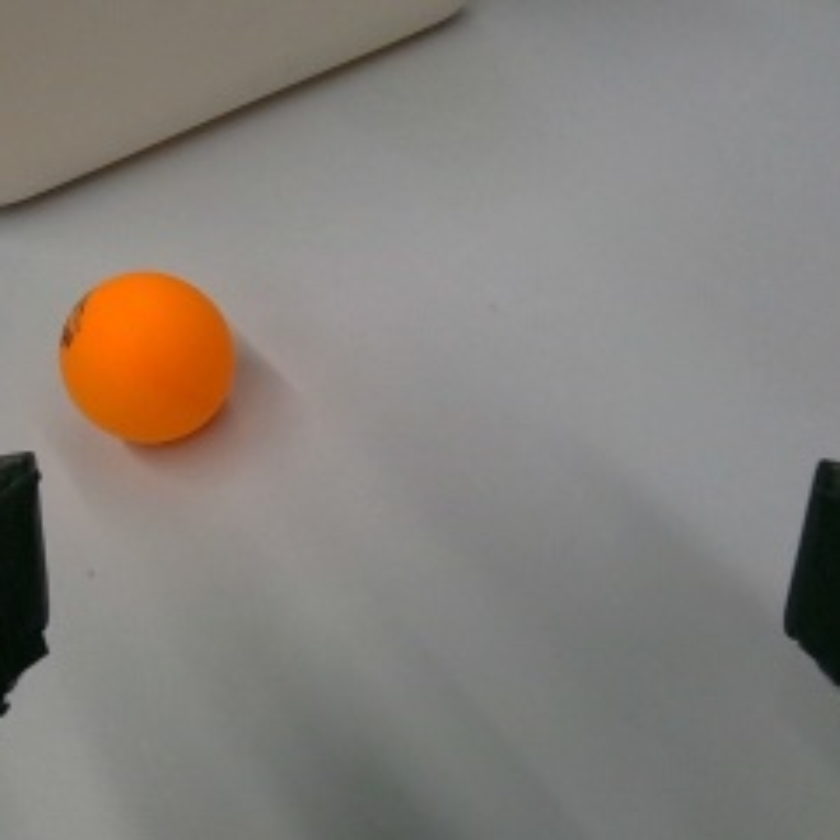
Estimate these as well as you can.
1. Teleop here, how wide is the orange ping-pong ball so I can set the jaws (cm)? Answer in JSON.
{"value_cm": 3.8}
